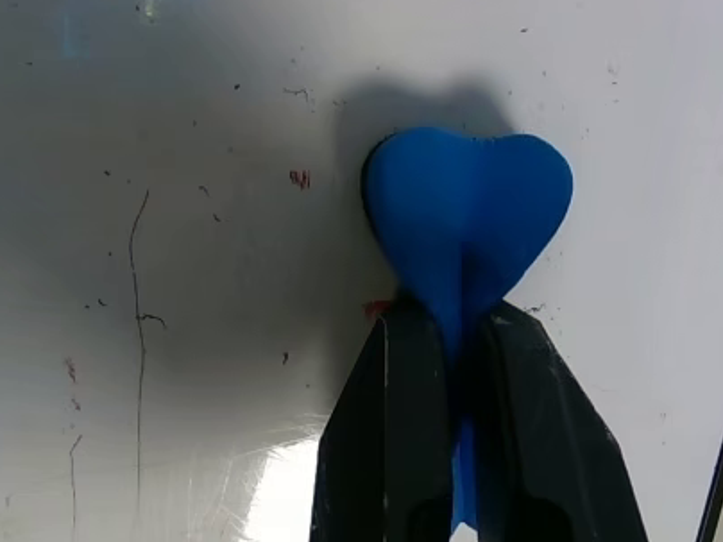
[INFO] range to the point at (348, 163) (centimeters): 13.0
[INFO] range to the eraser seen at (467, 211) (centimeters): 11.9
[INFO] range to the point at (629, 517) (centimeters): 7.7
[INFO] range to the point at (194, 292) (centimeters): 12.8
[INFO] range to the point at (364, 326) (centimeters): 13.9
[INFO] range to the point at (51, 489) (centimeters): 12.8
